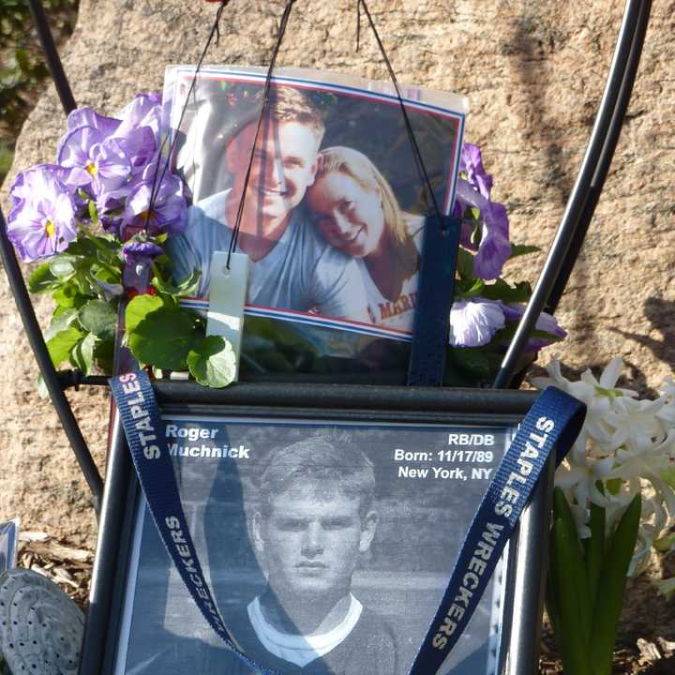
In this image, the depth of the memorial display at pixel (311, 547) is roughly 85.7 cm.
distance from the memorial display at pixel (311, 547) to the blue lanyard at pixel (473, 551) is roughly 8.8 cm
Taking depth into account, the white pendant tag at pixel (228, 299) and the framed photo of couple at pixel (310, 207) are 7.0 cm apart.
The image puts the framed photo of couple at pixel (310, 207) at a depth of 91.1 cm.
The spot at pixel (160, 346) and the spot at pixel (155, 249) are 5.4 cm apart.
The camera is separated from the blue lanyard at pixel (473, 551) by 82.6 cm.
